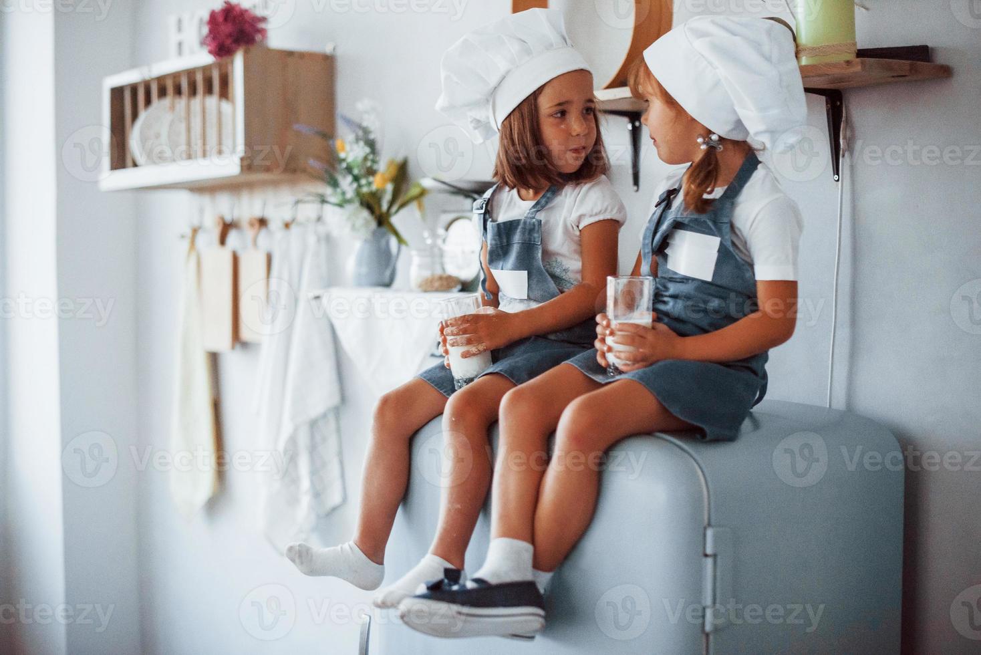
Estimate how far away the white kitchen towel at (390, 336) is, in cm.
177.4
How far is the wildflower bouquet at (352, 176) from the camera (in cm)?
190.7
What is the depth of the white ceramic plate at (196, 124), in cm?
222.5
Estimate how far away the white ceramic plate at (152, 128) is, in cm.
230.3
